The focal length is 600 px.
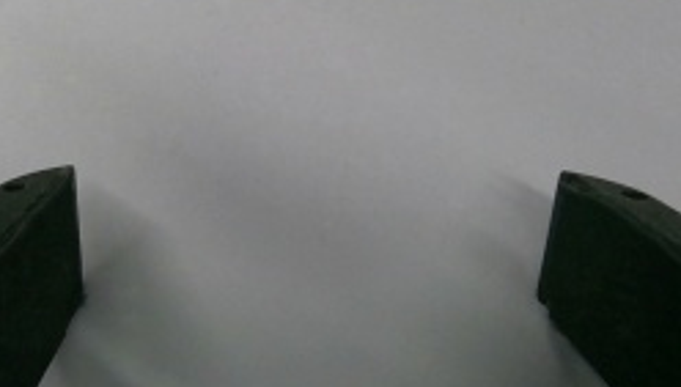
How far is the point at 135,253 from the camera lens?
10.3 cm

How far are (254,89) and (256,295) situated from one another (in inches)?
1.66

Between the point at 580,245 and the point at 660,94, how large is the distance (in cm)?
6.4

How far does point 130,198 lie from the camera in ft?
0.351

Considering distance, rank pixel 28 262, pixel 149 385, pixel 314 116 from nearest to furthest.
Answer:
pixel 28 262, pixel 149 385, pixel 314 116

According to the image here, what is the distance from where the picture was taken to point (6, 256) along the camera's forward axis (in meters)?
0.063

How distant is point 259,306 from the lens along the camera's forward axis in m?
0.103

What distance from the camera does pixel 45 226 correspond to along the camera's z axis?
7.3cm

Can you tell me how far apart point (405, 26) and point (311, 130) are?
34 millimetres

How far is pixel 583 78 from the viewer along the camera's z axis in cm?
13.2

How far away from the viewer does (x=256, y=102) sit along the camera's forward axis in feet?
0.390

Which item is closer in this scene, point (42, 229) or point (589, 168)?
point (42, 229)

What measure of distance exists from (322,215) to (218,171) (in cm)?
2.1

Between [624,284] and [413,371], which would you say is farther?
[413,371]

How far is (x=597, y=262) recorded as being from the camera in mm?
83

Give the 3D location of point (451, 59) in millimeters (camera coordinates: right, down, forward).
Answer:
(23, -29, 130)

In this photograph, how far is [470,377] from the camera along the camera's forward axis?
0.104 metres

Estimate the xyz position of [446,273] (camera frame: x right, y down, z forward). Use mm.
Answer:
(18, 14, 111)

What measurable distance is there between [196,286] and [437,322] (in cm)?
4.2

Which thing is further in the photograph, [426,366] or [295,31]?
[295,31]

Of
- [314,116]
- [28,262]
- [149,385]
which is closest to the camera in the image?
[28,262]

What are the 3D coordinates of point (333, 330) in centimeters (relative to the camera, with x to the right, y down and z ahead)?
(-0.2, 2.3, 10.4)

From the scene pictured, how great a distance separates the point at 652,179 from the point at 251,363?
8.4cm
